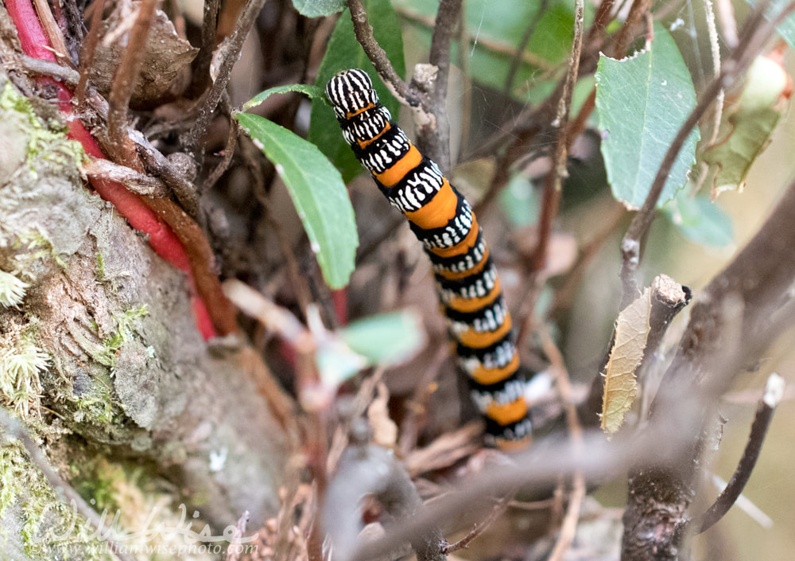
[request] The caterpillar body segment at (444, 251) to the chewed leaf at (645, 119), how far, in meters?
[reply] 0.029 m.
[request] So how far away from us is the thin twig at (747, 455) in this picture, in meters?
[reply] 0.080 m.
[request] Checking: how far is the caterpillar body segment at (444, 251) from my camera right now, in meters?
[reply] 0.093 m.
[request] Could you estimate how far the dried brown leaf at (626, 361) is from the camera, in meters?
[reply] 0.084 m.
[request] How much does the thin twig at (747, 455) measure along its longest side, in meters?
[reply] 0.020 m.
